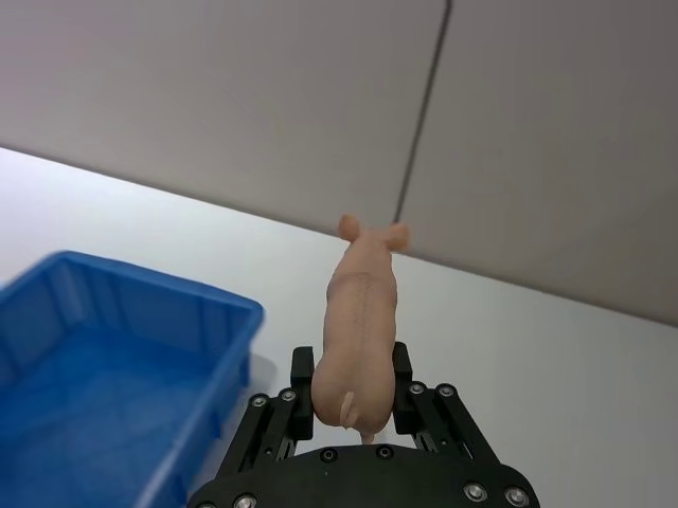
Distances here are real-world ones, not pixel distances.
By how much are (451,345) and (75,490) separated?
318 millimetres

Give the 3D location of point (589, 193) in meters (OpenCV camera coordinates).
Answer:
(0.260, -0.063, 0.424)

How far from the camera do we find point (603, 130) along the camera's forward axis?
390 mm

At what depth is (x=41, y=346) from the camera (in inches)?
12.81

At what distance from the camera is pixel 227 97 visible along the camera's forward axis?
476mm

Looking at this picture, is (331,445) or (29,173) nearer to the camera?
(331,445)

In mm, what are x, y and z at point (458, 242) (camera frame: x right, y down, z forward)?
(145, -14, 497)

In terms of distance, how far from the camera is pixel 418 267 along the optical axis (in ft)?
1.633

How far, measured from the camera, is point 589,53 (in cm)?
36.0

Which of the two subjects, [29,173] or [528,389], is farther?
[29,173]

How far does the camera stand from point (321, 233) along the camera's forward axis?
542 millimetres

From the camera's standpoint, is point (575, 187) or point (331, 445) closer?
point (331, 445)

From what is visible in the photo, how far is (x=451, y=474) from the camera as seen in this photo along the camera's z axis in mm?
112

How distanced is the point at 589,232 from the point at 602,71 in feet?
0.539

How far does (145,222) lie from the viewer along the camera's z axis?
1.625 ft

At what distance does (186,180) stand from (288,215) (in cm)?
14.5

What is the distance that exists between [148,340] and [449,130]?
1.150 ft
